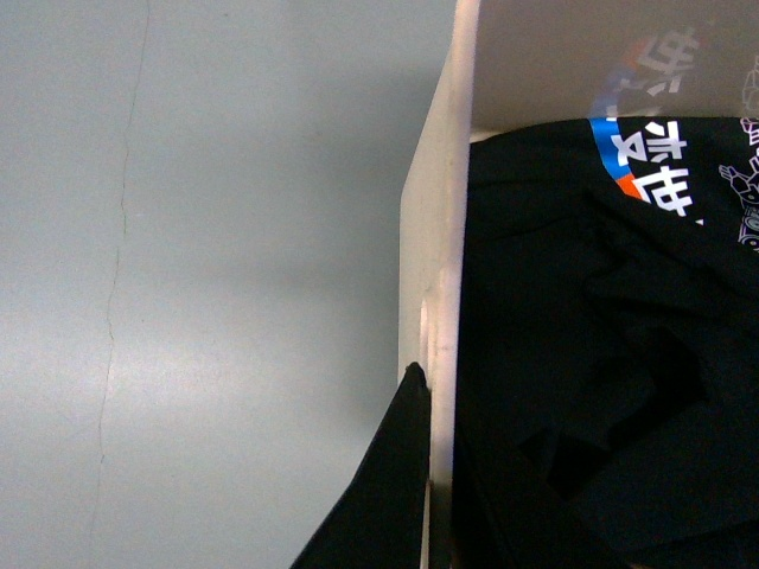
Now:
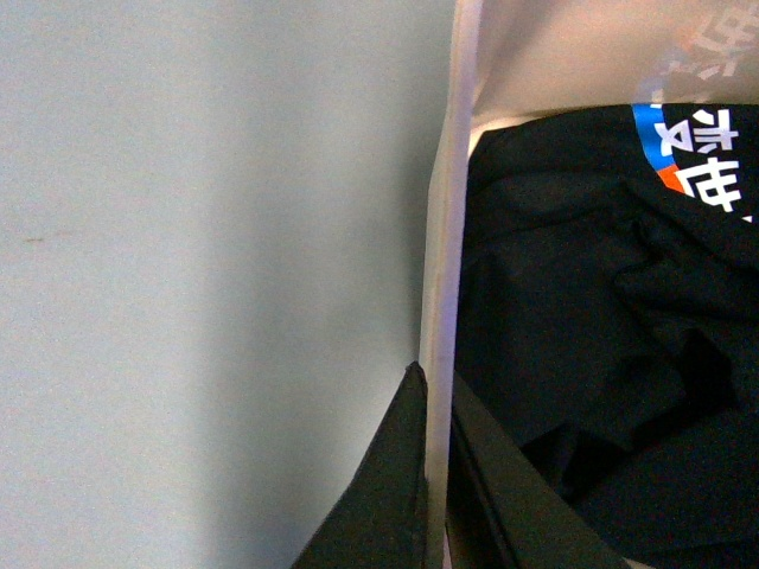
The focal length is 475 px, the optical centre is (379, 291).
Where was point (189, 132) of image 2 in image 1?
[140, 237]
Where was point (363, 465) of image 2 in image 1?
on the gripper
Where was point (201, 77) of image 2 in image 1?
[150, 182]
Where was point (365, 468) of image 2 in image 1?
on the gripper
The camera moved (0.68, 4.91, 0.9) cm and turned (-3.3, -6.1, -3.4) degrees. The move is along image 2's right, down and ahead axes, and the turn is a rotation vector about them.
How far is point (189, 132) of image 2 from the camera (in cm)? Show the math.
Match in image 1: (140, 237)
Lens distortion: small
With the camera's turn undone = (140, 237) rotated by (3.3, 6.1, 3.4) degrees = (203, 200)
Shift in y = 200 − 132 = 68 px
Pixels from centre = 200 − 291 = -91 px
Depth = (focal length × move down − pixels from centre × move ahead) / shift = (475 × 4.91 − (-91) × 0.9) / 68 = (2332.25 − (-81.9)) / 68 = 2414.15 / 68 = 35.5 cm
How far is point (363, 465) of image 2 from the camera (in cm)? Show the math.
Match in image 1: it moves with the camera, so can't triangulate
Estimated depth ≈ 7.0 cm
